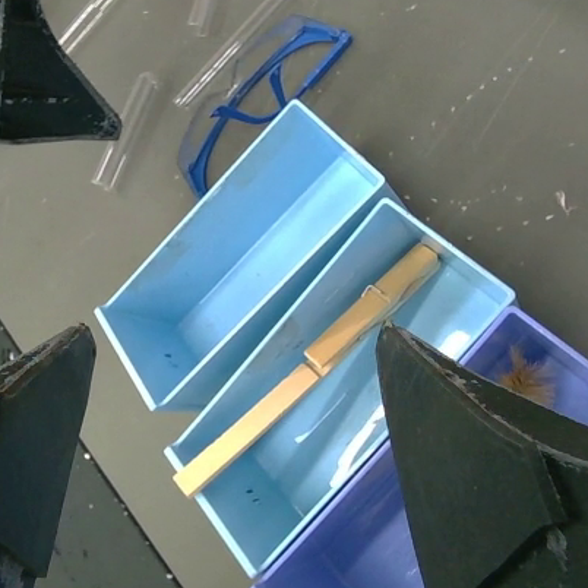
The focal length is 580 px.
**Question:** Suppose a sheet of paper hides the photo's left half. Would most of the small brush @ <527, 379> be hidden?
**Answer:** no

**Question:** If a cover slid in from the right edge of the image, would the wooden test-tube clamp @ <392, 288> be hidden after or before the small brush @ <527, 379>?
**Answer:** after

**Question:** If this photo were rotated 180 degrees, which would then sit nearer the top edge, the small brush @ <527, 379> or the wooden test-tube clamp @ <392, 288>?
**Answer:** the small brush

